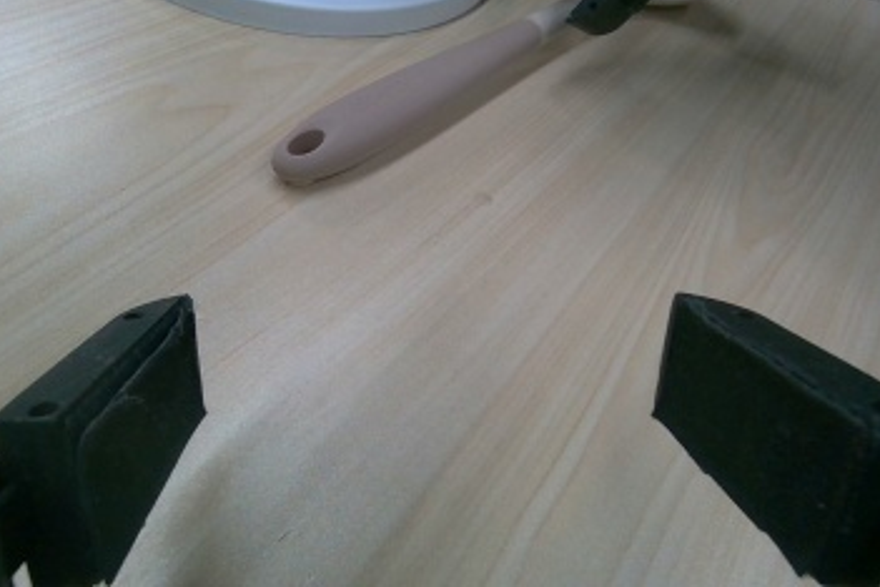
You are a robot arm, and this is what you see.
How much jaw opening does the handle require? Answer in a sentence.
I'd put it at 2.0 cm.

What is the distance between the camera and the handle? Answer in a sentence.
I'd say 18.2 cm.

